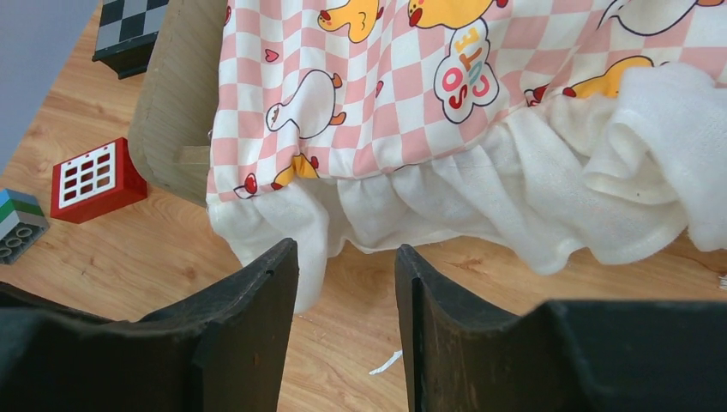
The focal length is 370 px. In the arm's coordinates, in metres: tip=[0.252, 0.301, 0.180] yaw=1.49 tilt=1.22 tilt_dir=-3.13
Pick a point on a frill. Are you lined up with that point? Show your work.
Frill: at (480, 206)
Going straight down, the gripper lands at: (409, 289)
Offset right in the picture ≈ 0.057 m
Offset up in the picture ≈ 0.028 m
Picture right, in the arm's axes = (cos(yaw), sin(yaw)) = (cos(1.49), sin(1.49)) = (0.081, 0.997)
Picture up, in the arm's axes = (-sin(yaw), cos(yaw)) = (-0.997, 0.081)
Move = offset right × picture right + offset up × picture up = 0.057 × (0.081, 0.997) + 0.028 × (-0.997, 0.081) = (-0.023, 0.059) m
Target = tip + move = (0.252, 0.301) + (-0.023, 0.059) = (0.229, 0.360) m
Distance to move = √((-0.023)² + 0.059²) = 0.063 m
Lined up (within 0.02 m)? 0.063 ≥ 0.02, so no
